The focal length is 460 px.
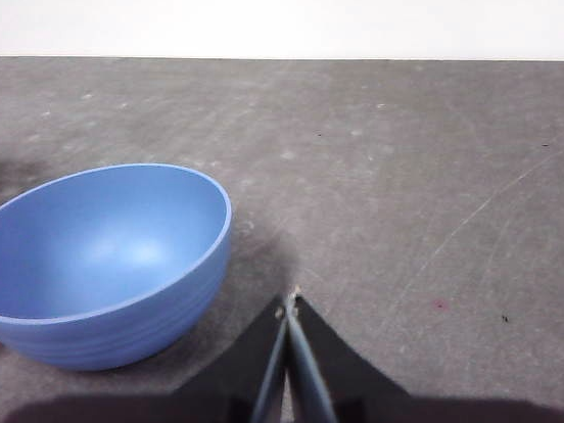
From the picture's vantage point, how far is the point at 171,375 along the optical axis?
0.260 meters

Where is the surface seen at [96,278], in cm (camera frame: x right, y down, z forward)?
(-12.7, 4.6, 31.7)

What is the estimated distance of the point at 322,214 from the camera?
14.98 inches

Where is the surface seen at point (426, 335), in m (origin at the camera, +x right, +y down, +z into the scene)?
(0.084, 0.073, 0.268)

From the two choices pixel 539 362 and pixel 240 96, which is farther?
pixel 240 96

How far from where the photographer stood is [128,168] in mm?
321

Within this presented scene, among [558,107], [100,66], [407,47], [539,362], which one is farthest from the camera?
[100,66]

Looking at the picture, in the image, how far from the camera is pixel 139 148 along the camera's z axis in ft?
1.680

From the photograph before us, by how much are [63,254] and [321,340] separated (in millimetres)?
263

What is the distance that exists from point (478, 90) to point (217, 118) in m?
0.333

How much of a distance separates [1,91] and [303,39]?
47.8 centimetres

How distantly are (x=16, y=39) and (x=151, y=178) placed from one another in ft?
2.503

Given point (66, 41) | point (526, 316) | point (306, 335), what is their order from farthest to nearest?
point (66, 41)
point (526, 316)
point (306, 335)

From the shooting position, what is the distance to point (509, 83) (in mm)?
602

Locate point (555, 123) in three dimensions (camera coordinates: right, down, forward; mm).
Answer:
(291, -94, 490)

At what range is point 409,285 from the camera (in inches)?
11.94

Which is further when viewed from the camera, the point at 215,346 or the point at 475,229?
the point at 475,229

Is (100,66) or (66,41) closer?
(100,66)

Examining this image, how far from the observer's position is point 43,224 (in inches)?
11.98

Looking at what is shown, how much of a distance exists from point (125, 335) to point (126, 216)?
12.4cm

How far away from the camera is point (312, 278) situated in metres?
0.317

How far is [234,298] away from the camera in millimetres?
306

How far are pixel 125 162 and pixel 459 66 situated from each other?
486 mm
